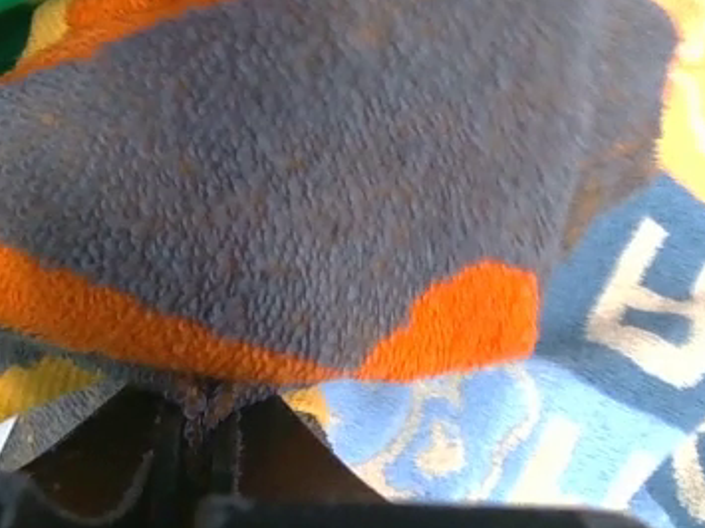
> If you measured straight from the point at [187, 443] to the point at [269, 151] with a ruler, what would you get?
0.037 m
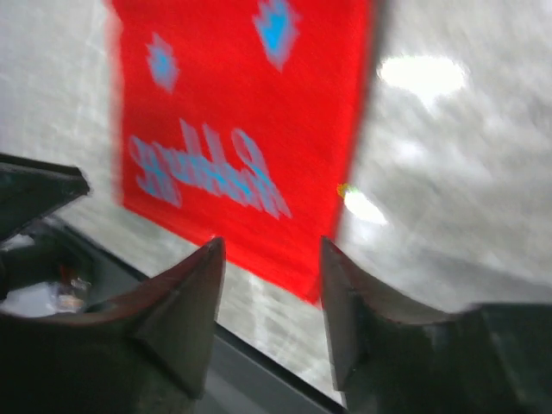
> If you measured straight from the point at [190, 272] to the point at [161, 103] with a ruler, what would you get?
0.237 m
